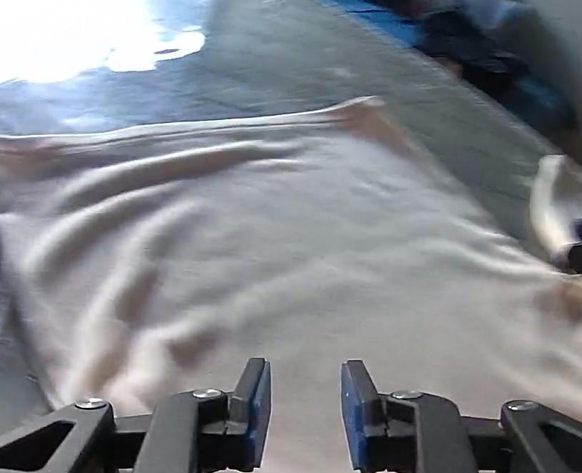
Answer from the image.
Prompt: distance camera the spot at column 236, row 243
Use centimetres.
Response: The camera is 26.0 cm from the spot at column 236, row 243.

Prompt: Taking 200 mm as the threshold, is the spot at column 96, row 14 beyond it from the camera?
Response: Yep

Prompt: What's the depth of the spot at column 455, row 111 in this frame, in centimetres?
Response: Estimated at 49.6 cm.

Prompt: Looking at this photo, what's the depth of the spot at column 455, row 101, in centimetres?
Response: It's roughly 51.9 cm from the lens.

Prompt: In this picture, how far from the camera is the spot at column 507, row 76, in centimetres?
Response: 151.4 cm.

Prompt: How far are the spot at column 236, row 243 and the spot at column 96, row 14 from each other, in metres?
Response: roughly 0.323 m

